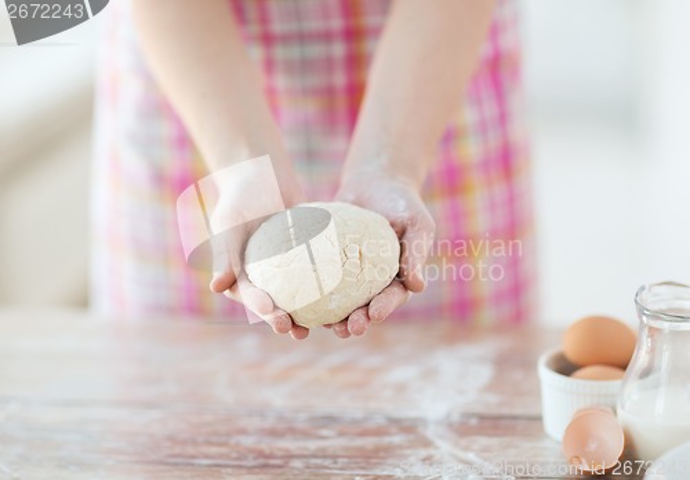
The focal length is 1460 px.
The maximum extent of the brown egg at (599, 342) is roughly 0.06 metres.
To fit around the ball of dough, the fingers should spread 0.13 metres.
